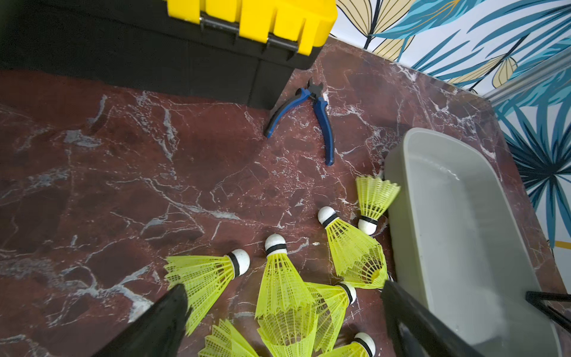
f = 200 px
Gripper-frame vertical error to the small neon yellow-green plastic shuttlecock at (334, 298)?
down by 12.4 centimetres
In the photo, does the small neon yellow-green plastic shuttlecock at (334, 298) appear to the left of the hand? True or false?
false
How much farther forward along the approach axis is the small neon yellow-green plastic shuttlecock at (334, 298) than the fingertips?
approx. 7.9 centimetres
